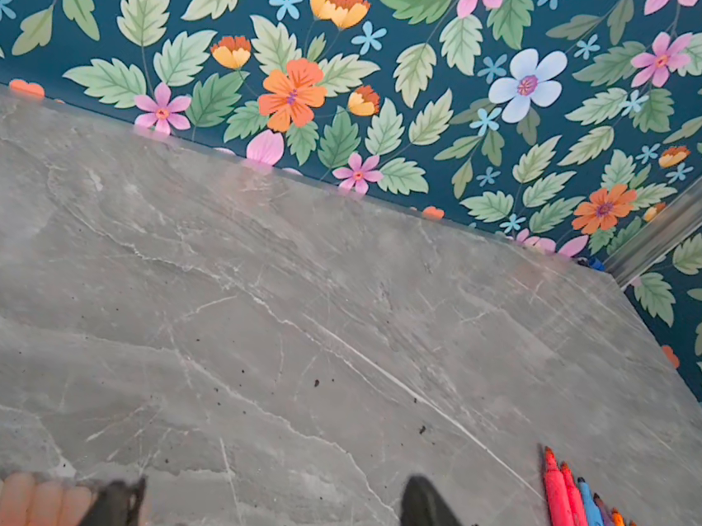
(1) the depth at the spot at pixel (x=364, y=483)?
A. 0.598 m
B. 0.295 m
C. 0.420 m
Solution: C.
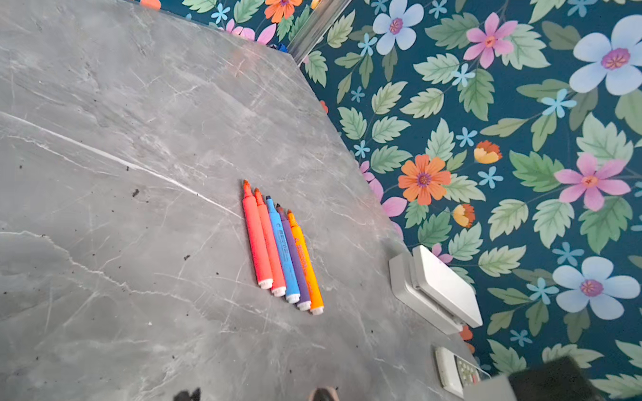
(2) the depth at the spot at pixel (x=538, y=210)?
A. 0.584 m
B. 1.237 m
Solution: A.
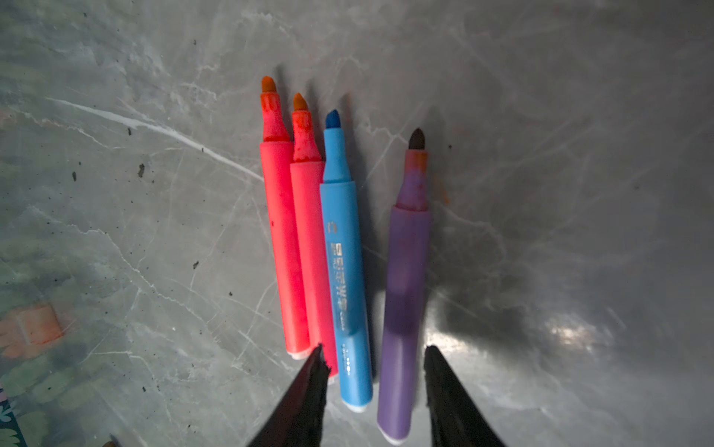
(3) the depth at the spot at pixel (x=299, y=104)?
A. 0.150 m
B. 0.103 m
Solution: B.
